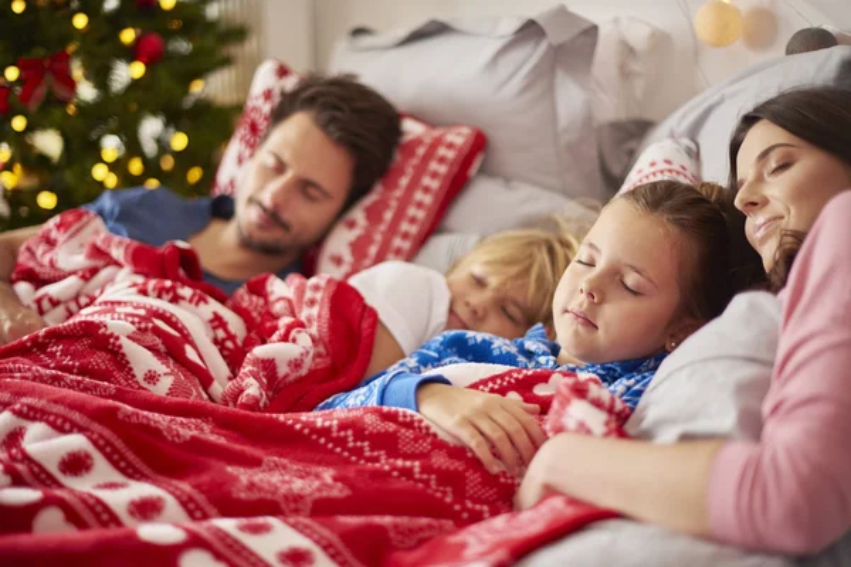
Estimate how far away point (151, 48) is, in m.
2.273
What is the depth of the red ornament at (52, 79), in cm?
208.4
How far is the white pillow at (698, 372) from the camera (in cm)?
87.0
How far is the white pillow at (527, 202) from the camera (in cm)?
183.0
